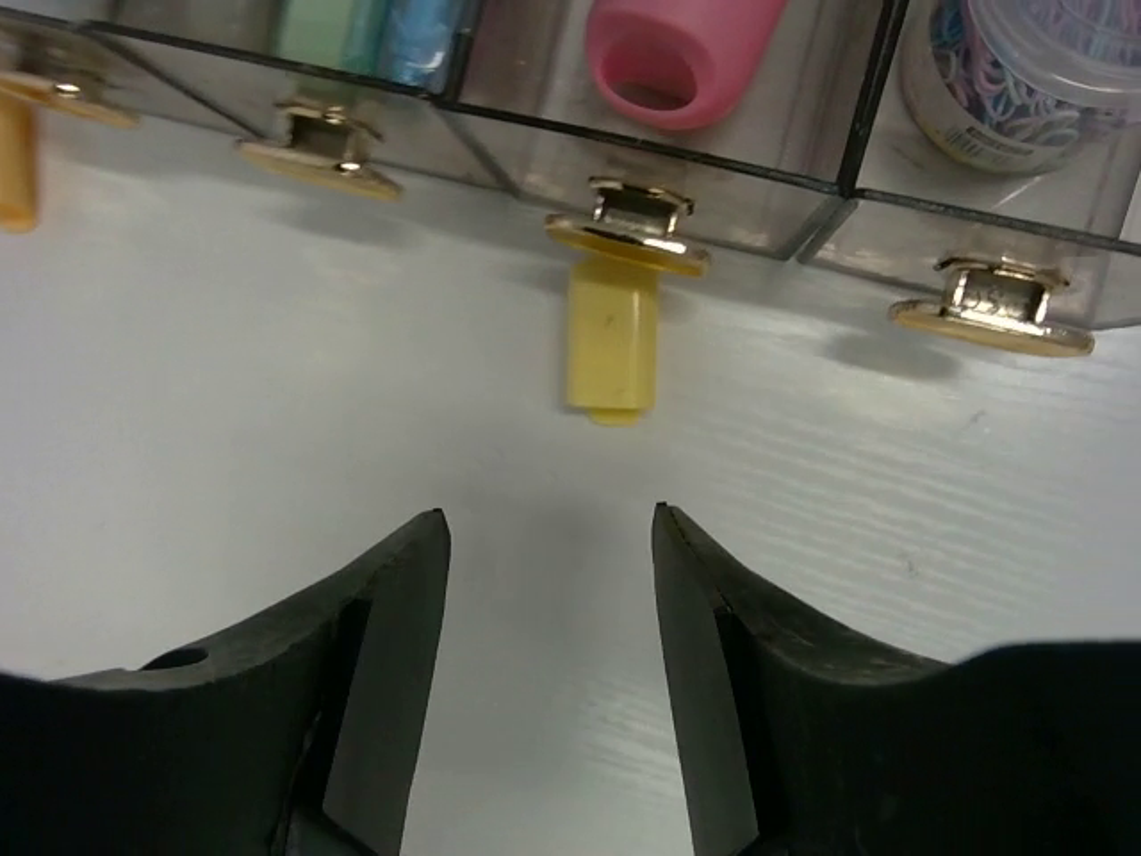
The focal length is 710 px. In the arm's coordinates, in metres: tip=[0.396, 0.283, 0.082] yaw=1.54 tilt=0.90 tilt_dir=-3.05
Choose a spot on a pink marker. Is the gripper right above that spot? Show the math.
Pink marker: pixel (674, 63)
Going straight down, the gripper lands at: (585, 502)
Gap right in the image ≈ 0.028 m
Gap up in the image ≈ 0.105 m
Image right, in the arm's axes = (cos(yaw), sin(yaw)) = (cos(1.54), sin(1.54)) = (0.031, 1.000)
Image up, in the arm's axes = (-sin(yaw), cos(yaw)) = (-1.000, 0.031)
Move = gap right × image right + gap up × image up = 0.028 × (0.031, 1.000) + 0.105 × (-1.000, 0.031) = (-0.104, 0.031) m
New position = tip + move = (0.396, 0.283) + (-0.104, 0.031) = (0.292, 0.314) m
Distance to move = √((-0.104)² + 0.031²) = 0.109 m
Lined up (within 0.02 m)? 0.109 ≥ 0.02, so no
